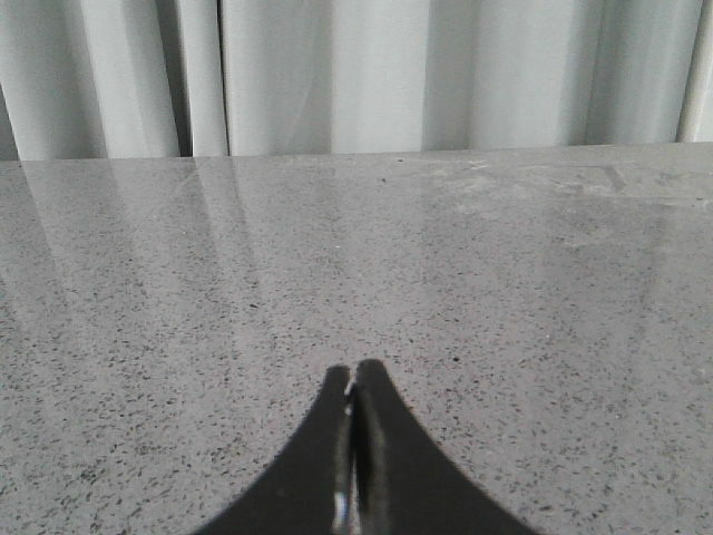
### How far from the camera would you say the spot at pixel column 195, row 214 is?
48 centimeters.

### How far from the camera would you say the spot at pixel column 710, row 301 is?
32 centimeters.

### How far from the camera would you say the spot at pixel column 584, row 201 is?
48 centimeters.

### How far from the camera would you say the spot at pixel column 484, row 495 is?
7 centimeters.

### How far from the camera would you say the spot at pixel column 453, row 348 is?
28 centimeters.

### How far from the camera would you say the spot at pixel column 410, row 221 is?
45 centimeters.

